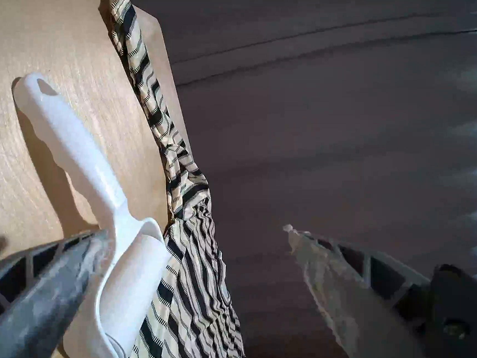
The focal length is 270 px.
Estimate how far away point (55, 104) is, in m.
0.156
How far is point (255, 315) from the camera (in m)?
1.410
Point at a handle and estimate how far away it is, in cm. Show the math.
Pixel: (73, 148)
Endpoints: (23, 77), (117, 212)
Size in the image = √((117 − 23)² + (212 − 77)²) = 165 px
Actual size ≈ 10.1 cm
Distance = focal length × actual size ÷ size in the image = 270 × 10.1 ÷ 165 = 16.5 cm
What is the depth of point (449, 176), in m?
1.074
